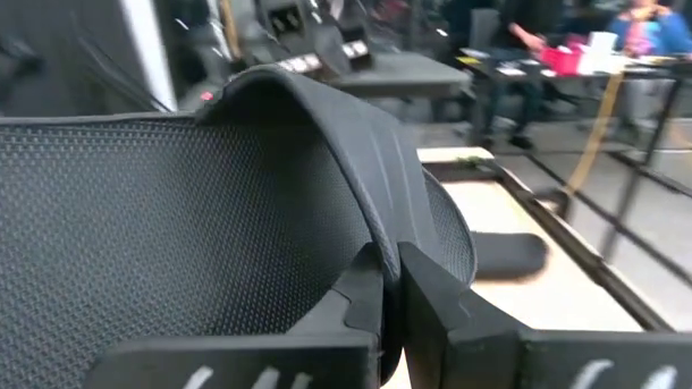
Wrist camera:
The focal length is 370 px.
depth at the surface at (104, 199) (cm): 12.3
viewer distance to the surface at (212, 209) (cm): 13.5
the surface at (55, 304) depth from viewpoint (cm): 11.4
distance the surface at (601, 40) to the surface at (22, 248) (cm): 287.9
